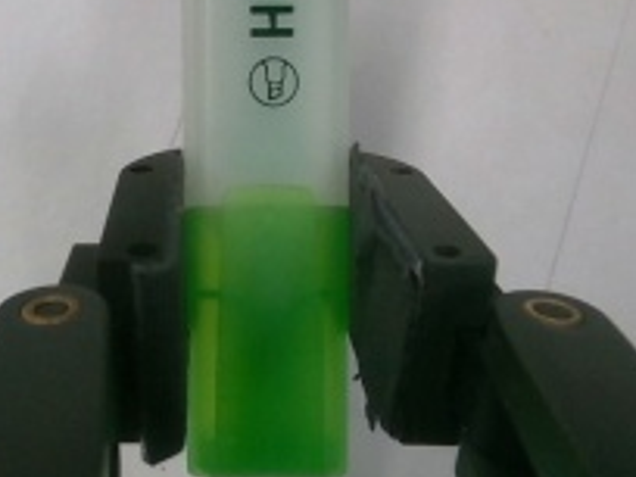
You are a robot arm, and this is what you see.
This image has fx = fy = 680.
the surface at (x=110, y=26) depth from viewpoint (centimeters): 17
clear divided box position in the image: Not in frame.
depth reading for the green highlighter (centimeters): 9
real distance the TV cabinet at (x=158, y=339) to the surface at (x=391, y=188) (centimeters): No TV cabinet in this image.
